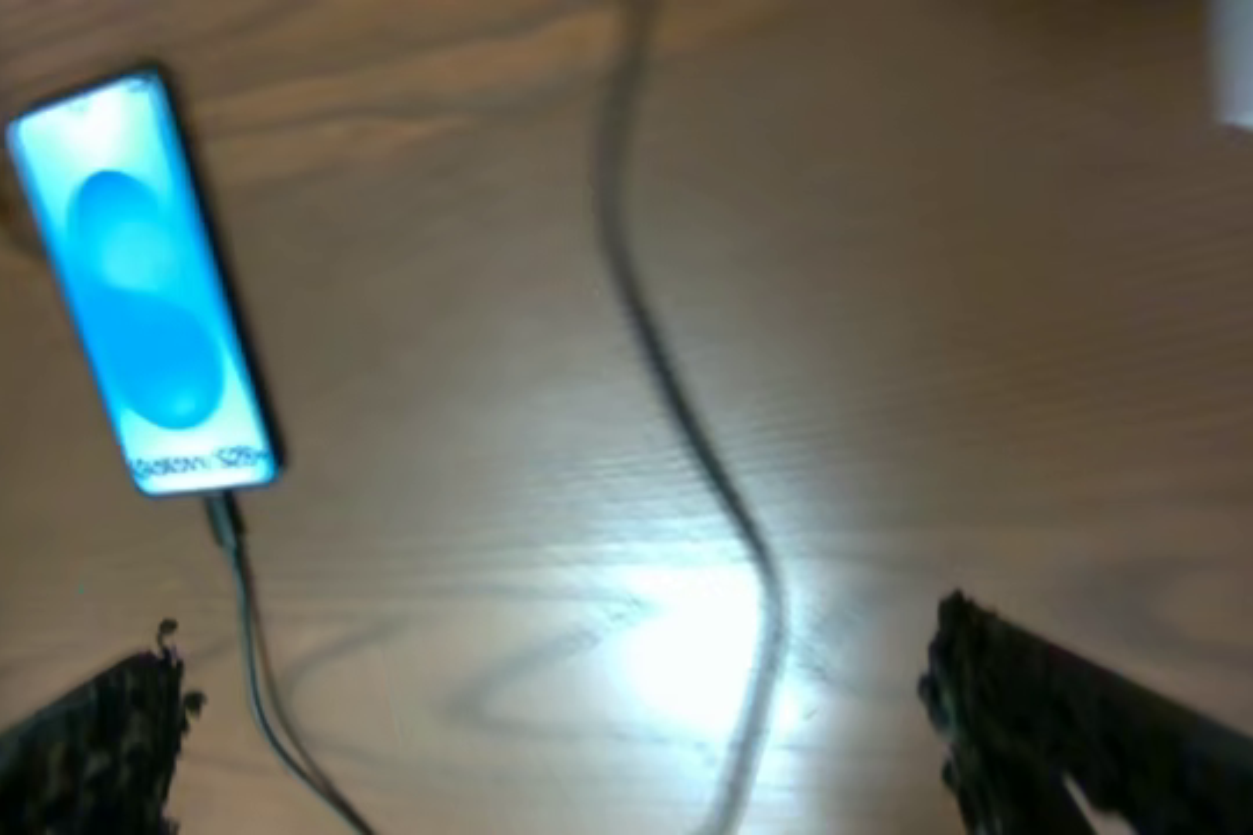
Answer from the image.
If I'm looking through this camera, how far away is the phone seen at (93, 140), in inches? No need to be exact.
11in
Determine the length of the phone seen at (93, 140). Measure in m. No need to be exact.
0.16m
